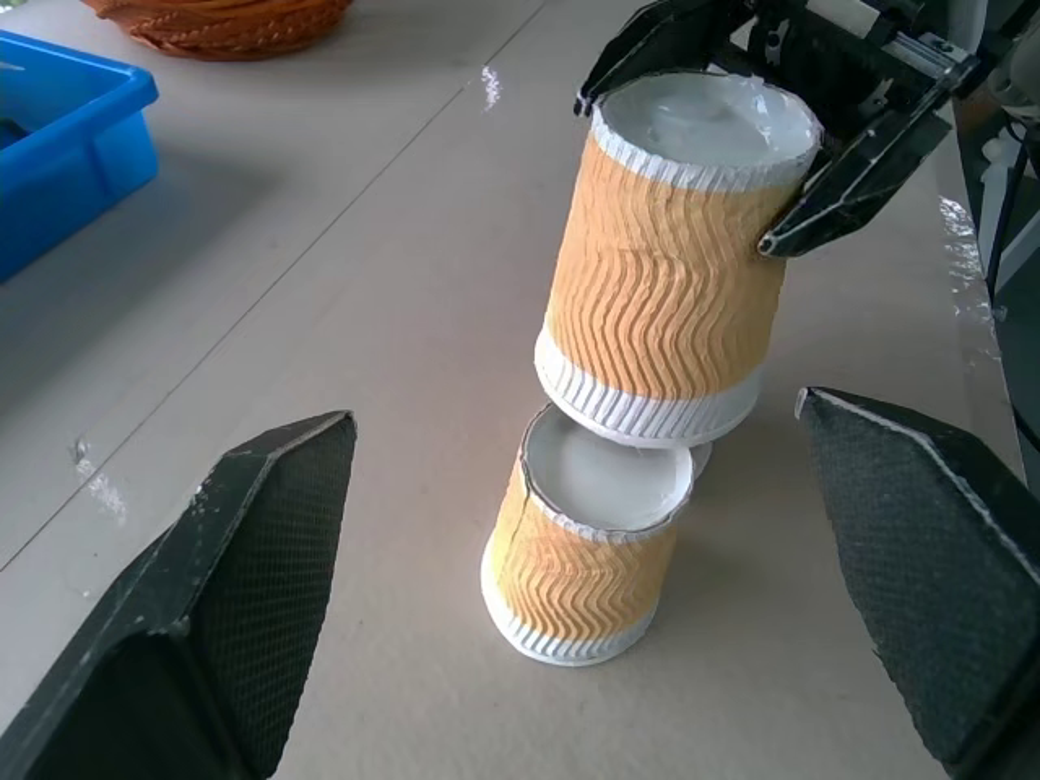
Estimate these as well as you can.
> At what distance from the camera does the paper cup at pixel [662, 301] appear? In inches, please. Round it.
roughly 6 in
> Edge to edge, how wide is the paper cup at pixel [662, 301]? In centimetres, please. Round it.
roughly 6 cm
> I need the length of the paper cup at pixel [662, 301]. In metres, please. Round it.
roughly 0.11 m
